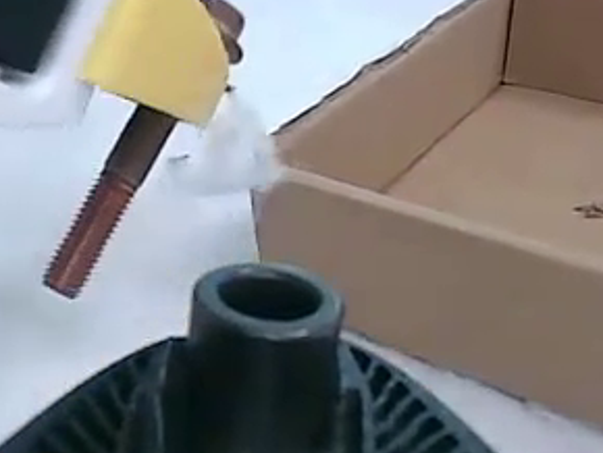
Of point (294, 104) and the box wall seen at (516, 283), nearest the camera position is the box wall seen at (516, 283).
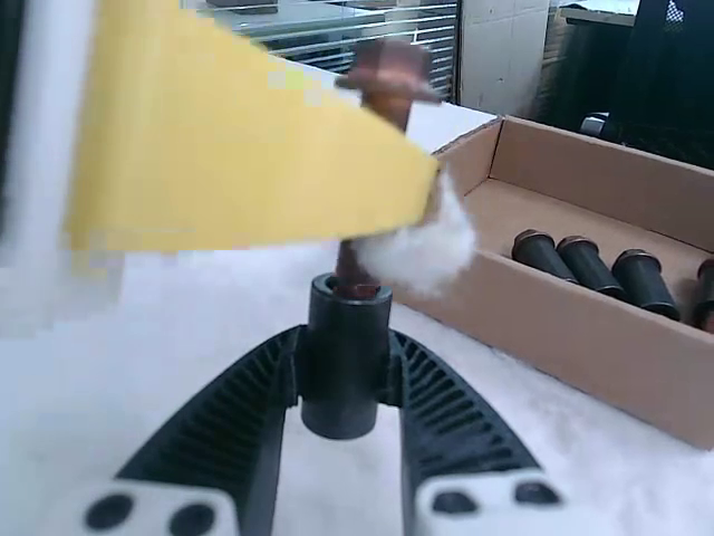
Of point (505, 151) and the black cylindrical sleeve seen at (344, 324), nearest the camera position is the black cylindrical sleeve seen at (344, 324).
